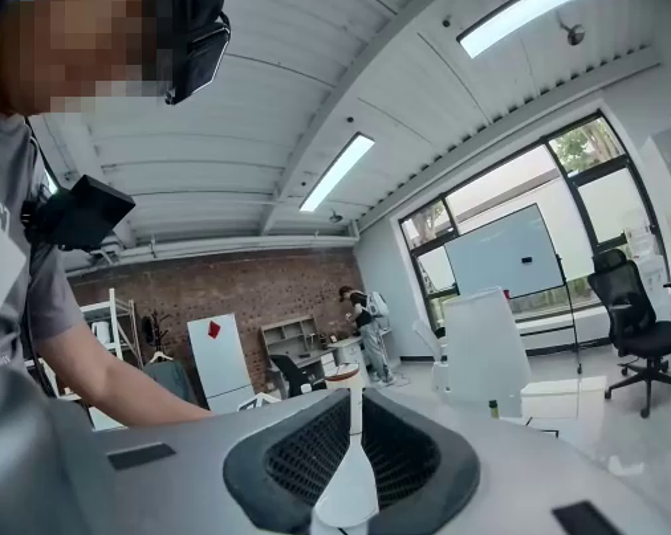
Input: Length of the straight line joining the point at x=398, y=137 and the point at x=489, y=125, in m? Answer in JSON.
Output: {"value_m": 1.27}
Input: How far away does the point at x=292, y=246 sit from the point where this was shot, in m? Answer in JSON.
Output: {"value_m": 3.41}
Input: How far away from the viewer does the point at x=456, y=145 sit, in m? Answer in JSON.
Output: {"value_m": 2.26}
